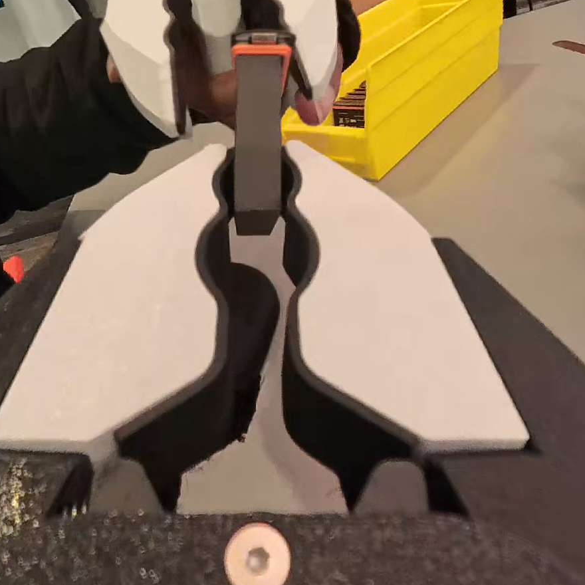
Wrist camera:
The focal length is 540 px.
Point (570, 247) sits 332 mm from the camera.
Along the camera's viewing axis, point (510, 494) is 66 mm out.
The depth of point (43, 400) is 70 mm.
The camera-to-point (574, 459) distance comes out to 69 mm.
